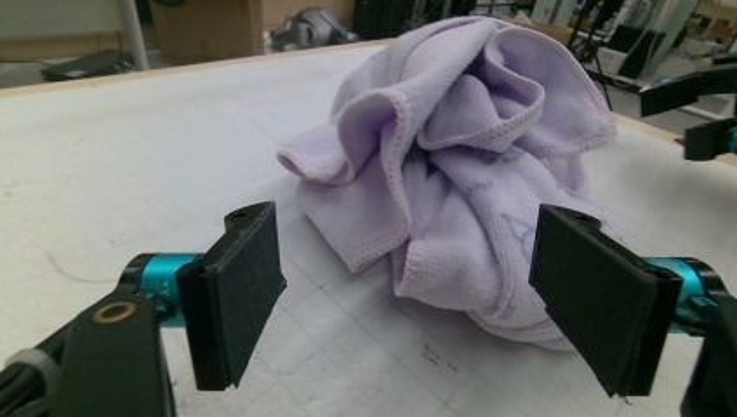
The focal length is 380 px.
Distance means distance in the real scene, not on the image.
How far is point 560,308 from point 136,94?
345mm

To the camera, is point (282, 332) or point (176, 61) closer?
point (282, 332)

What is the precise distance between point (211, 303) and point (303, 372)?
87 mm

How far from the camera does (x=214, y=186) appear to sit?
224mm

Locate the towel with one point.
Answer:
(461, 146)

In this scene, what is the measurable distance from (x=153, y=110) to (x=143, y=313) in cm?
28.1

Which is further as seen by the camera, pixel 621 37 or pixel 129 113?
pixel 621 37

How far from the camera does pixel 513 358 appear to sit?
0.157 metres

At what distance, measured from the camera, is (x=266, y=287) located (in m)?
0.088

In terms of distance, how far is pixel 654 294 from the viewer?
0.203ft

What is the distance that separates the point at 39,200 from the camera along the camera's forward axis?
195mm

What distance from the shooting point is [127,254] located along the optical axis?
0.174 m

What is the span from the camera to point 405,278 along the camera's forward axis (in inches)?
5.61

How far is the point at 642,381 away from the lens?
65 millimetres

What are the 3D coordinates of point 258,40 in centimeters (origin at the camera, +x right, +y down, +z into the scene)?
(-62.4, -94.5, 211.5)

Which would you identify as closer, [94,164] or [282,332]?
[282,332]

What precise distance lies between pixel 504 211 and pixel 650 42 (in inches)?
135.34

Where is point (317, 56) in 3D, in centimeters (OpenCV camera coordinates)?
(-6.2, -18.3, 45.4)
